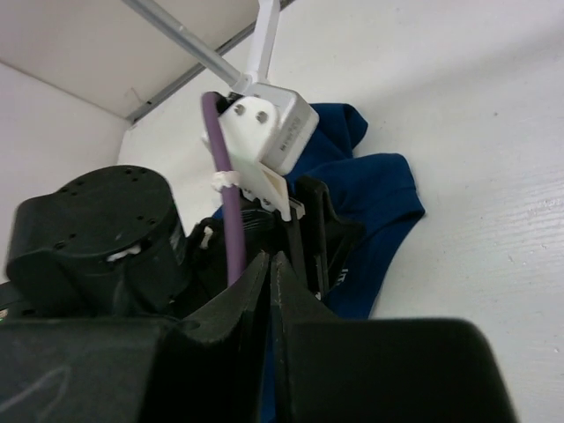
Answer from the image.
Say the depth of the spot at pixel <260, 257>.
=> 13.4 cm
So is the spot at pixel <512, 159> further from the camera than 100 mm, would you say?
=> yep
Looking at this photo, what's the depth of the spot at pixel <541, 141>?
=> 24.9 cm
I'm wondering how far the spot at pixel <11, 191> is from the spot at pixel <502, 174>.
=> 88.6 cm
